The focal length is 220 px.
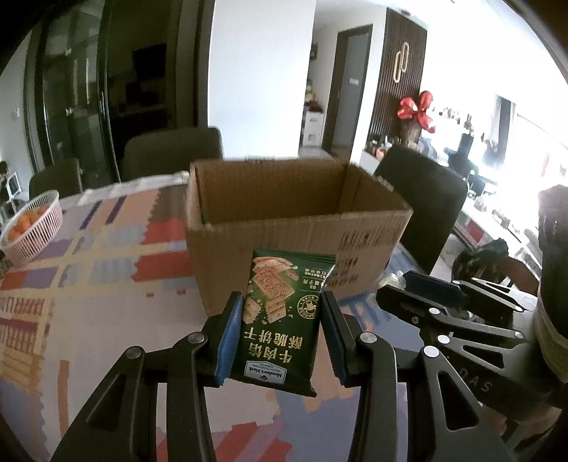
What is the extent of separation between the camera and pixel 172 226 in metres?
0.389

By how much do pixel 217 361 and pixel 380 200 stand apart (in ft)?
0.864

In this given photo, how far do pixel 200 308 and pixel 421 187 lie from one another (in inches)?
29.25

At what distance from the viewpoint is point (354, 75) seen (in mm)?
2441

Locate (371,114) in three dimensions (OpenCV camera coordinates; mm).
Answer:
(1021, -1443, 2035)

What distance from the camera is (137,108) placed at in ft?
6.807

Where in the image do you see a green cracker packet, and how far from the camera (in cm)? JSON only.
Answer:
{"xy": [280, 316], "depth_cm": 10.5}

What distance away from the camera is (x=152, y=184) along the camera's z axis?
1.698ft

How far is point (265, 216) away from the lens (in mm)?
332

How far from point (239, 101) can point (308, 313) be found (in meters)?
1.328

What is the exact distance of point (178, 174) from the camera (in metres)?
0.571

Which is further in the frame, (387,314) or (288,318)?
(387,314)

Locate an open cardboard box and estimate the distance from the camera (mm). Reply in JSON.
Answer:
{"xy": [284, 227], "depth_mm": 172}

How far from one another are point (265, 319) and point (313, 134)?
3.688 metres

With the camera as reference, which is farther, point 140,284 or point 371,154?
point 371,154

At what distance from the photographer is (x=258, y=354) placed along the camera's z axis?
93 millimetres

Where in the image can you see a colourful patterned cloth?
(89, 291)

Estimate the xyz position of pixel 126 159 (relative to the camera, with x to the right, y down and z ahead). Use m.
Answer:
(-0.537, -0.285, 0.577)

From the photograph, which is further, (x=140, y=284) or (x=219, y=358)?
(x=140, y=284)

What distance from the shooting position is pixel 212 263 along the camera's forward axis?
17.7cm
